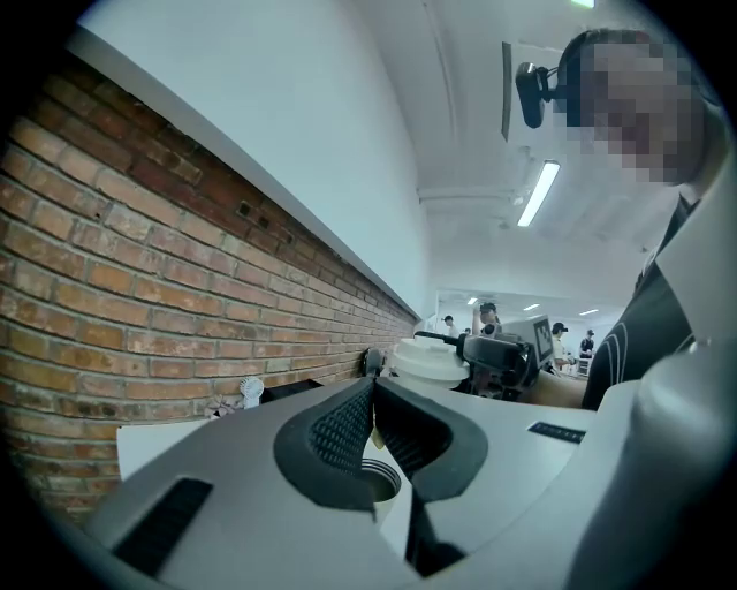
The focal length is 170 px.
1. Which one is deeper in the image, the point at 440,211 or the point at 517,184?
point at 440,211
2. Depth reading at the point at 526,265? I need it in metres. Digits only.
2.69
3. Can you measure the point at 517,184 to the point at 484,248? I need it in metres. Digits only.
1.80
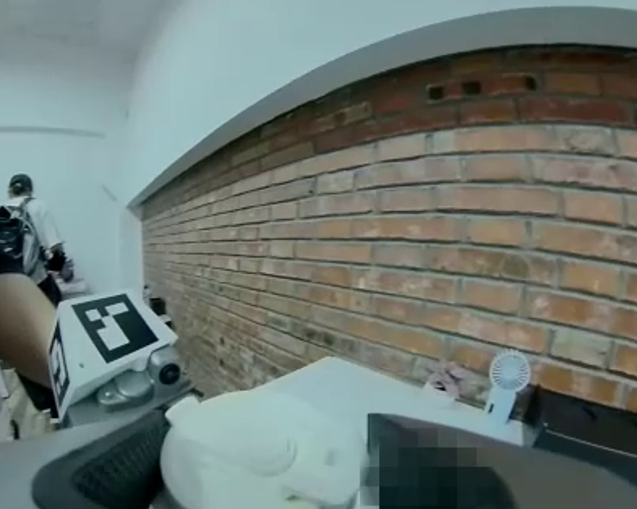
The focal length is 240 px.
4. Which one is deeper in the image, the point at 104,86 or the point at 287,384?
point at 104,86
5. Depth reading at the point at 151,208? I need it in metres. Digits only.
1.62
6. Can you measure the point at 111,104 to the point at 179,230? I need it in metres. Digits only.
1.73
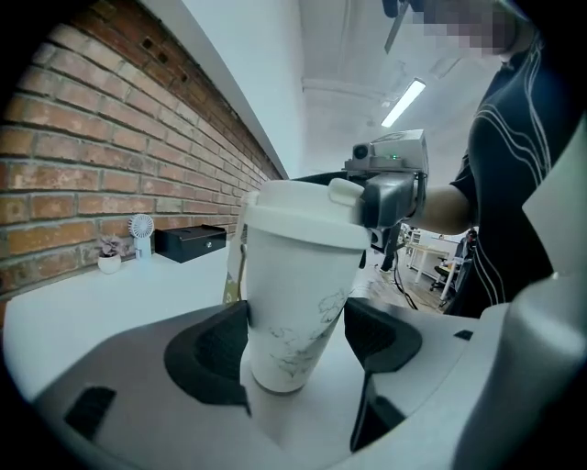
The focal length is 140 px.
7. Which one is deeper in the image, the point at 253,314 or the point at 350,132?
point at 350,132
8. Depth reading at the point at 359,211? I need it in metres. Digits only.
0.06
9. Can you measure the point at 350,132 to the point at 271,162? I need it in metres. Digits only.
2.56
